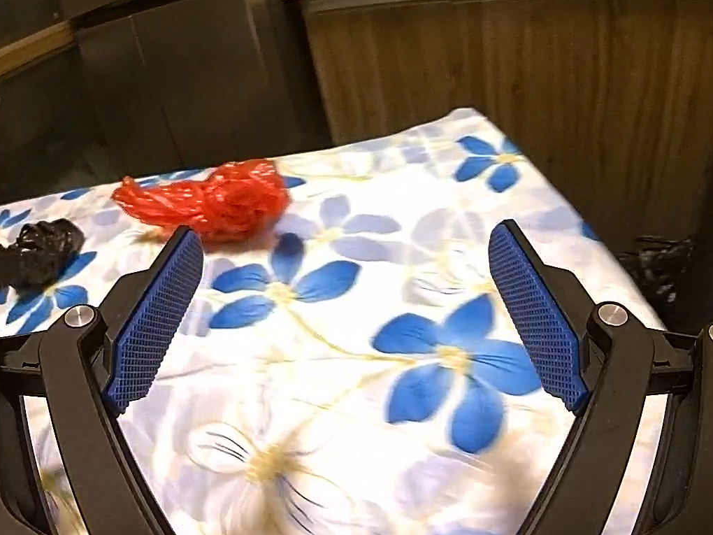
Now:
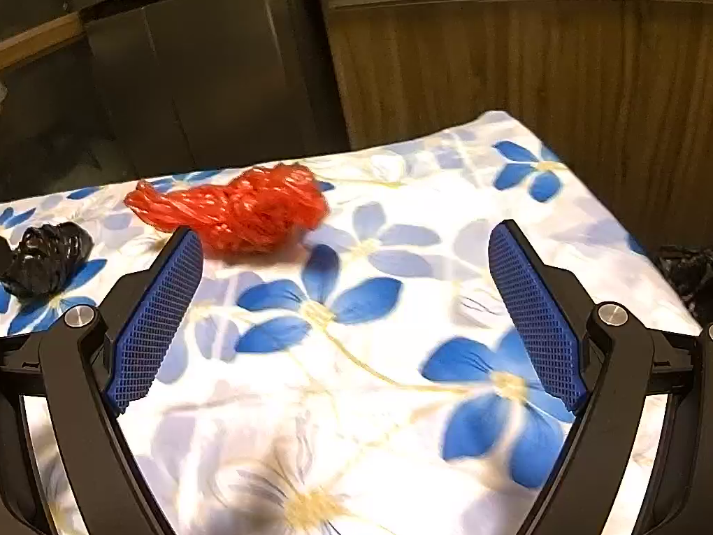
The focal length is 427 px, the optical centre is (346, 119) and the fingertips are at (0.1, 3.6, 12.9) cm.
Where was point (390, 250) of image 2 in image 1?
[351, 236]
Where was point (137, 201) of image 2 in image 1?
[123, 196]
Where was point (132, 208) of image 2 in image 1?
[119, 203]
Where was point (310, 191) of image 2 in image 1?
[272, 181]
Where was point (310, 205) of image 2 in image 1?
[273, 194]
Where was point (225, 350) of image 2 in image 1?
[200, 327]
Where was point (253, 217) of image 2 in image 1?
[225, 207]
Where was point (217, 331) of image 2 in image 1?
[194, 311]
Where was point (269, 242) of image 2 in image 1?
[240, 230]
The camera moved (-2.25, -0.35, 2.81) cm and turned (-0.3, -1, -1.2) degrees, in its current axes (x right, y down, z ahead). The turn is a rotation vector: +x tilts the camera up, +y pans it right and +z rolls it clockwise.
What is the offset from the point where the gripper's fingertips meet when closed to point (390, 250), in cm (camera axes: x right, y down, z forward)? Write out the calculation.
In image 1: (351, 236)
Lens distortion: small
With the camera's turn undone = (351, 236) rotated by (0.3, 1, 1.2) degrees = (356, 234)
Shift in x = 356 − 390 = -34 px
Pixels from centre = 356 − 346 = 10 px
Depth = (focal length × move right − pixels from centre × move ahead) / shift = (427 × (-2.25) − 10 × 2.81) / (-34) = (-960.75 − 28.1) / (-34) = -988.85 / (-34) = 29.1 cm
Right of the camera ≈ 3.1 cm
Down from the camera ≈ 9.3 cm
From the fingertips = (right, down, depth) − fingertips = (3.1, 9.3, 29.1) − (0.1, 3.6, 12.9) = (3.0, 5.7, 16.2) cm
Between the fingers? no
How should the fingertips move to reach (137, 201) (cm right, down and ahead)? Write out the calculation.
In image 1: (123, 196)
Lens distortion: too large to triangulate
Estimated depth ≈ 28.1 cm
Right of the camera ≈ -15.3 cm
Down from the camera ≈ 6.0 cm
From the fingertips = (right, down, depth) − fingertips = (-15.3, 6.0, 28.1) − (0.1, 3.6, 12.9) = (-15.4, 2.4, 15.2) cm
Between the fingers? no
